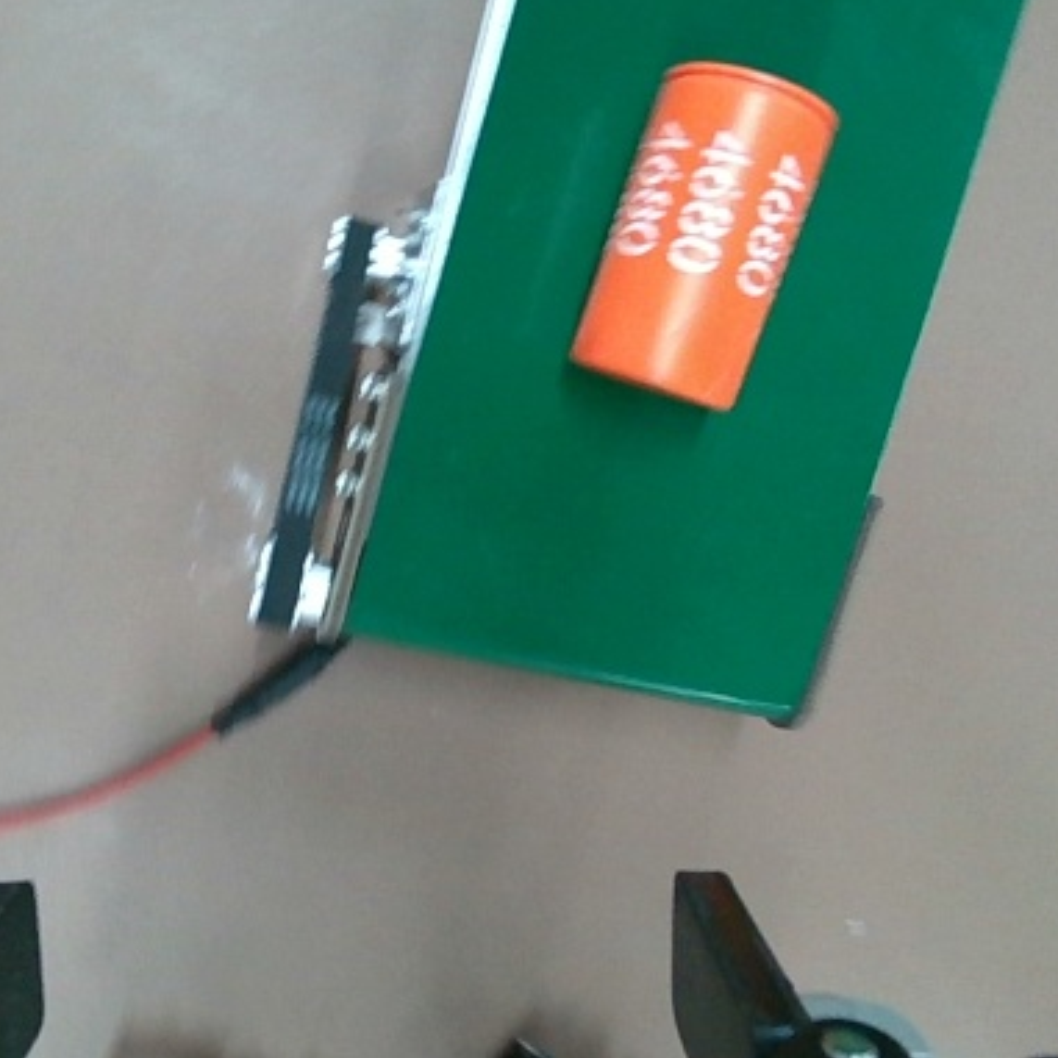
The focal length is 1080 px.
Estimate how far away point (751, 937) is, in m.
0.129
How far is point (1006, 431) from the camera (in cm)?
41.4
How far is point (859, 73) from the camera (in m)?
0.306
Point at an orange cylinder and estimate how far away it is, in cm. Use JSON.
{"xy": [701, 234], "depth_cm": 28.0}
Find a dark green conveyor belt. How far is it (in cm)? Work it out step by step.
Position in the image: (728, 515)
Edge pixels: (449, 158), (929, 306)
Span in pixels = √((929 − 449)² + (306 − 158)²) = 502 px
Real span ≈ 15.1 cm
Depth = focal length × real span ÷ span in pixels = 1080 × 15.1 ÷ 502 = 32.5 cm
